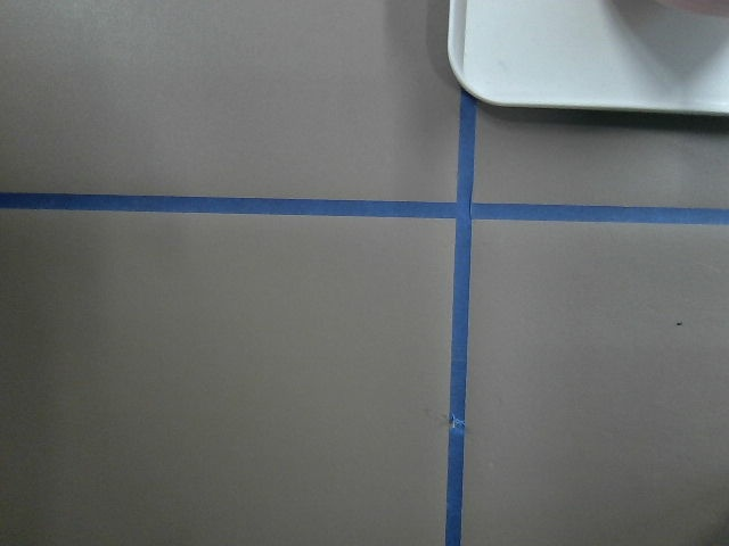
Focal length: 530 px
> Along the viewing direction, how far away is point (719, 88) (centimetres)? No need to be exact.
About 32 centimetres.
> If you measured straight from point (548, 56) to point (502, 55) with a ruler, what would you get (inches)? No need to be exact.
About 1 inch.
